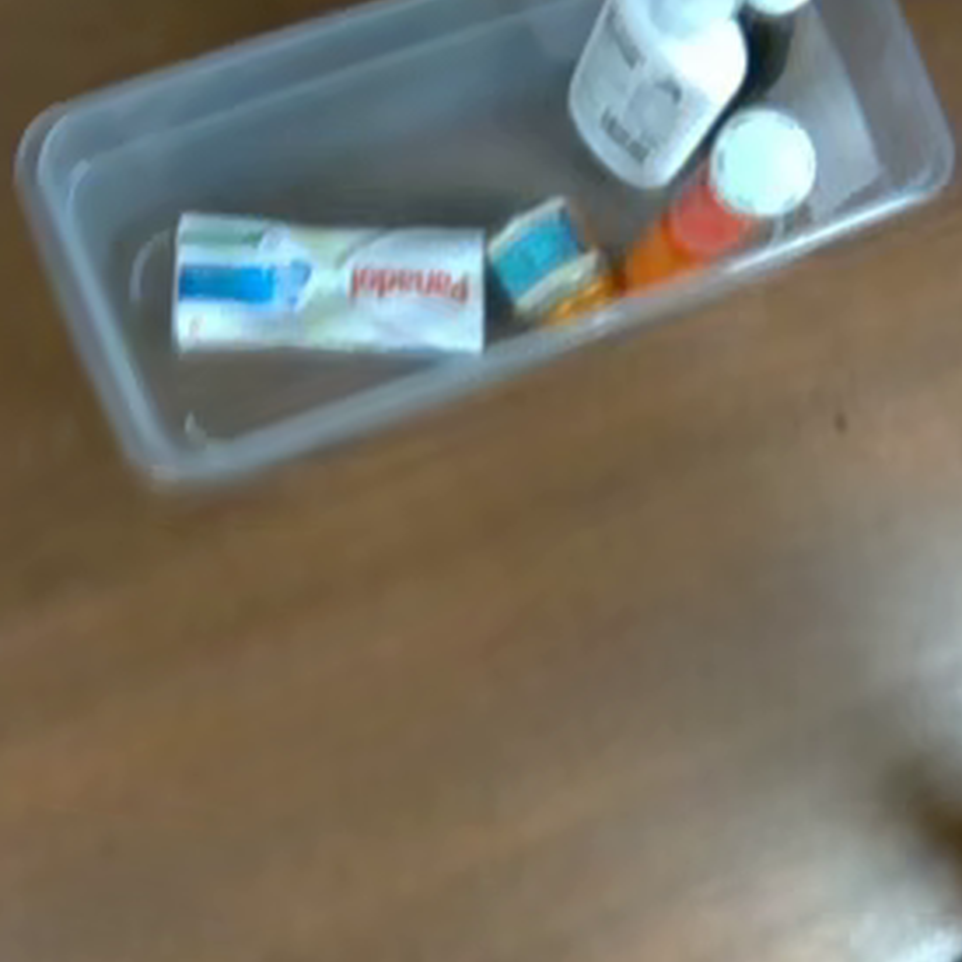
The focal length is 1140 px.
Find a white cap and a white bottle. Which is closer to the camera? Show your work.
White cap: pixel (764, 152), depth ≈ 36.6 cm
White bottle: pixel (662, 57), depth ≈ 41.1 cm
Depths: 36.6 < 41.1
Closer: white cap
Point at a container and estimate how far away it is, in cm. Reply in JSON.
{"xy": [376, 117], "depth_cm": 47.6}
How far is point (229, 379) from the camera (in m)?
0.475
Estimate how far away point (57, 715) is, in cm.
45.6
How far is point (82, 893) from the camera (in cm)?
45.1
